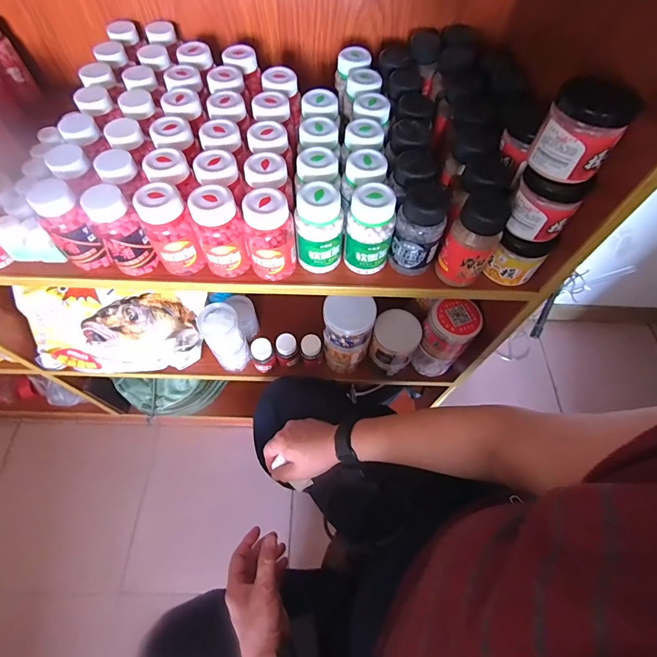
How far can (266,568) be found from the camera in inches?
17.26

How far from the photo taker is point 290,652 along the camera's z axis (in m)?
0.386

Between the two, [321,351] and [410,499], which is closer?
[410,499]

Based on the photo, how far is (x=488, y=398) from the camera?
1.183 m

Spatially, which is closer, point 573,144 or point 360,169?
point 573,144

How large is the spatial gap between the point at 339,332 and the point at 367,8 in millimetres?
468

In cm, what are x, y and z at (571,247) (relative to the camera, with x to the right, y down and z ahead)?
(26.6, -8.8, 40.1)

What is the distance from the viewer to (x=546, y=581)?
19.6 centimetres

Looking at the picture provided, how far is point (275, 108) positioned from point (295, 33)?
20.2 cm

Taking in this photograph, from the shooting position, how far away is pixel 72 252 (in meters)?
0.410

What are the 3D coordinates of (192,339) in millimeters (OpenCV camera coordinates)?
(-254, 20, 687)

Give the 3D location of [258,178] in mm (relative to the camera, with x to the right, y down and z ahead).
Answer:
(-74, -160, 392)

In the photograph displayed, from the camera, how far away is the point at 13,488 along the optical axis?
3.479 ft

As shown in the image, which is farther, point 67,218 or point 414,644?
point 67,218

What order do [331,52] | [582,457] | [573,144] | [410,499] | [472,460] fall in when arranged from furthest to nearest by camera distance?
[331,52] → [410,499] → [472,460] → [573,144] → [582,457]

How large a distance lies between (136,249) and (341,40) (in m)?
0.445

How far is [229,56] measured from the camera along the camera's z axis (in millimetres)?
498

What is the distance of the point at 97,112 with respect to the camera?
0.452 metres

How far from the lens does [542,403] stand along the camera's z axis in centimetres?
114.8

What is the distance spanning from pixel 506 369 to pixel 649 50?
1009mm

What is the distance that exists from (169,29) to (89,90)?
17.5 centimetres

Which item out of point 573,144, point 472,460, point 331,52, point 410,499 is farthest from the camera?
point 331,52

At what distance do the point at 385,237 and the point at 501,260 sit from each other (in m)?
0.138
